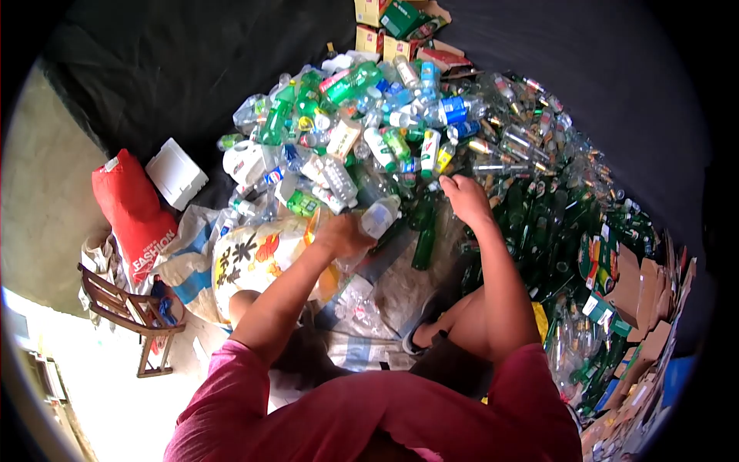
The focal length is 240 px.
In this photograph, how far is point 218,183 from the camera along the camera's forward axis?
106.5 cm

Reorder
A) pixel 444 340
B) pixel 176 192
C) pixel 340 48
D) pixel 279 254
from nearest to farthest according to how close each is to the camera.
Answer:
pixel 444 340 → pixel 279 254 → pixel 176 192 → pixel 340 48

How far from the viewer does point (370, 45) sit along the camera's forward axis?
1286 mm

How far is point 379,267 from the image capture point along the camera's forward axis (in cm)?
93.9

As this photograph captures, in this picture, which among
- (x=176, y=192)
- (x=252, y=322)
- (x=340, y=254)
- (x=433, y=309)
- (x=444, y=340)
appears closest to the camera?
(x=252, y=322)

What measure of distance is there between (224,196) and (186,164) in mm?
272

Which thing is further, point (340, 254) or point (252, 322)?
point (340, 254)

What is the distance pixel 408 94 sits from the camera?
86.2cm

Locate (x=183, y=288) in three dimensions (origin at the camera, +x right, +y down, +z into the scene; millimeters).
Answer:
(-691, 261, 714)

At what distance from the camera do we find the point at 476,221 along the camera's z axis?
38.4 centimetres

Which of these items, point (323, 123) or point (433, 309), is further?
point (323, 123)

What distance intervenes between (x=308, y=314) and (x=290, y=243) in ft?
1.084

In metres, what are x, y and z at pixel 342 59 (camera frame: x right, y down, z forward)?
(-0.109, -1.048, 1.275)

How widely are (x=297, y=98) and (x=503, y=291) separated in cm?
104.2

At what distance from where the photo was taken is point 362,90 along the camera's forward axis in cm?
86.5

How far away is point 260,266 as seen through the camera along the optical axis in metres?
0.656

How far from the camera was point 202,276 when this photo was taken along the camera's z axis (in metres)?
0.866

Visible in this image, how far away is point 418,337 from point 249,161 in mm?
980

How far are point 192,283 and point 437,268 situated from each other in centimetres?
99.8

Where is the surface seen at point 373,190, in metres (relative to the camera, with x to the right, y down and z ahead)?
(0.059, -0.131, 1.010)

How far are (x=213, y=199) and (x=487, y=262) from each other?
1215mm

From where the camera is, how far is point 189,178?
2.867 ft

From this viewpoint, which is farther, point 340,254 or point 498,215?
point 498,215
